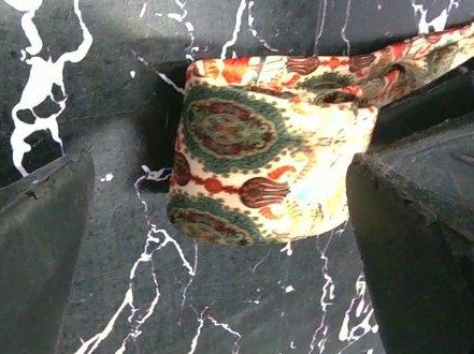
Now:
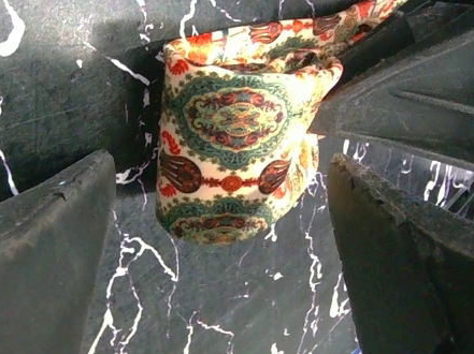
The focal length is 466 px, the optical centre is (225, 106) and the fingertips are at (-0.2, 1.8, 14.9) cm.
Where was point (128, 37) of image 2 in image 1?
[175, 56]
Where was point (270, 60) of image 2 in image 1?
[301, 90]
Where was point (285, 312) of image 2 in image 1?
[293, 325]
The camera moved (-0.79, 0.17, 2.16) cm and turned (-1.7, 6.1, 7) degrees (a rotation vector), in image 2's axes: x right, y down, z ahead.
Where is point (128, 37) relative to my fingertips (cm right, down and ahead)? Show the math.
Match in image 1: (175, 56)
Lens distortion: small
Without the rotation = (175, 56) rotated by (1.7, -6.1, -7) degrees = (117, 51)
Parallax in y = 51 − 37 = 14 px
Pixels from centre = 51 − 106 = -55 px
Depth = (focal length × move down − pixels from centre × move ahead) / parallax = (466 × 0.17 − (-55) × 2.16) / 14 = (79.22 − (-118.8)) / 14 = 198.02 / 14 = 14.1 cm
Right of the camera = (x − centre x) × depth / focal length = (128 − 225) × 14.1 / 466 = -2.9 cm
Down from the camera = (y − centre y) × depth / focal length = (37 − 106) × 14.1 / 466 = -2.1 cm
Offset = (right, down, depth) − fingertips = (-2.9, -2.1, 14.1) − (-0.2, 1.8, 14.9) = (-2.7, -3.9, -0.8) cm
Between the fingers? no
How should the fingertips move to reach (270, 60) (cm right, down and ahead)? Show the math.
Match in image 1: (301, 90)
Lens distortion: small
Without the rotation = (301, 90) rotated by (1.7, -6.1, -7) degrees = (248, 70)
Parallax in x = 248 − 270 = -22 px
Pixels from centre = 248 − 225 = 23 px
Depth = (focal length × move right − pixels from centre × move ahead) / parallax = (466 × (-0.79) − 23 × 2.16) / (-22) = (-368.14 − 49.68) / (-22) = -417.82 / (-22) = 19.0 cm
Right of the camera = (x − centre x) × depth / focal length = (270 − 225) × 19.0 / 466 = 1.8 cm
Down from the camera = (y − centre y) × depth / focal length = (60 − 106) × 19.0 / 466 = -1.9 cm
Offset = (right, down, depth) − fingertips = (1.8, -1.9, 19.0) − (-0.2, 1.8, 14.9) = (2.0, -3.7, 4.1) cm
Between the fingers? no
